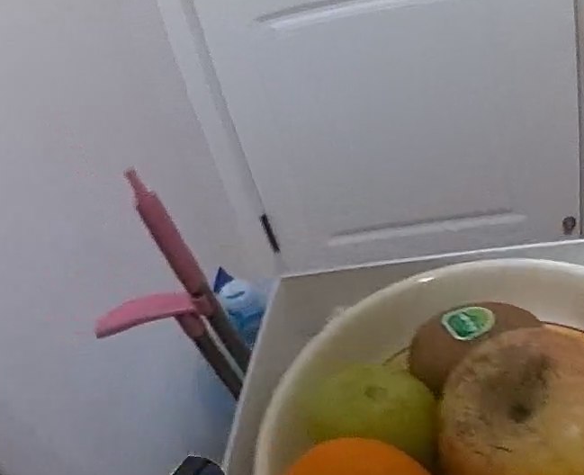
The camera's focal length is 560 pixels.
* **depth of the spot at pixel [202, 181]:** 47 in
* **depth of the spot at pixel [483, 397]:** 7 in
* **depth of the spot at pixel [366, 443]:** 6 in
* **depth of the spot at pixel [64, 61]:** 31 in
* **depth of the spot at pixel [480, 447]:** 6 in
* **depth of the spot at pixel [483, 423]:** 6 in
